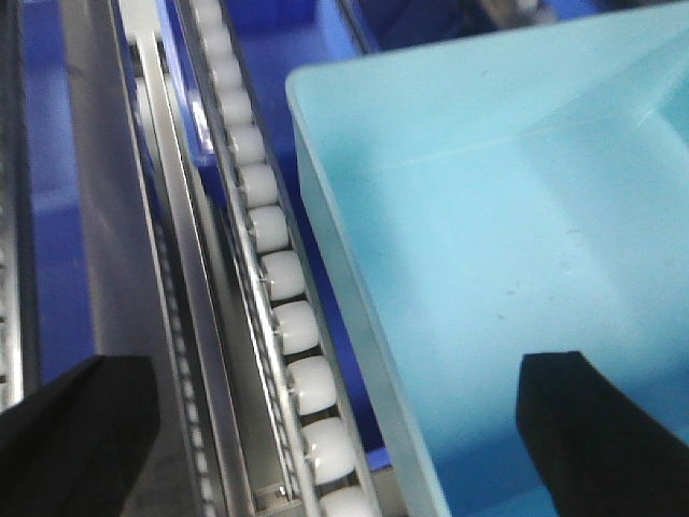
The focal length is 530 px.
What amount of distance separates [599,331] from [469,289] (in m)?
0.081

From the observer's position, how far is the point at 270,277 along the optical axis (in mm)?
319

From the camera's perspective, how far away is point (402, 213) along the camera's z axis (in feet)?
1.127

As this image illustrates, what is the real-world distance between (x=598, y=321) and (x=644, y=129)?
0.163m

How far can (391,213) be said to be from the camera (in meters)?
0.342

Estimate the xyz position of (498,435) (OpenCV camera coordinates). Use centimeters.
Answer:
(9.0, 10.8, 28.7)

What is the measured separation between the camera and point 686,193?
370 mm

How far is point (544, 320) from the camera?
31.9 centimetres

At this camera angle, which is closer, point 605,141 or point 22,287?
point 22,287

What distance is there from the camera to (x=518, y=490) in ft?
0.919

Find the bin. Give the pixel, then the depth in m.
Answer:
(507,217), 0.350 m

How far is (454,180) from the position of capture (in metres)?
0.360

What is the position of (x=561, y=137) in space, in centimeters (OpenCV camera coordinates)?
(16.4, -7.0, 38.3)

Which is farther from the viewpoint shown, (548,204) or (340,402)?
(548,204)

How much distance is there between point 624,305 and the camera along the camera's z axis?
0.330 metres

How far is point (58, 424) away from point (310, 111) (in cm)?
21.7

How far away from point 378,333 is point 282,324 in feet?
0.391

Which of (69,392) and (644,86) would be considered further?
(644,86)
